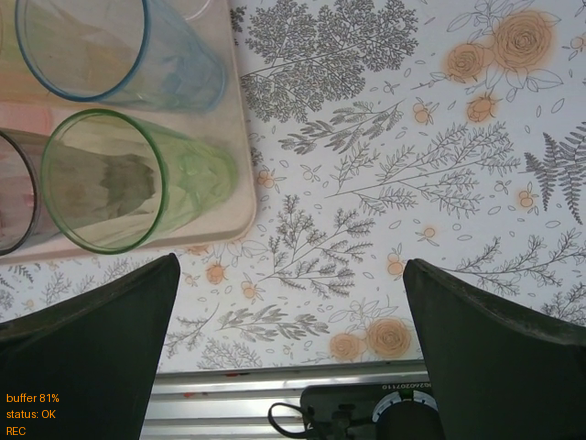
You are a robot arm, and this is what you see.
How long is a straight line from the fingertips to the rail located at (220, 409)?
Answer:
about 0.298 m
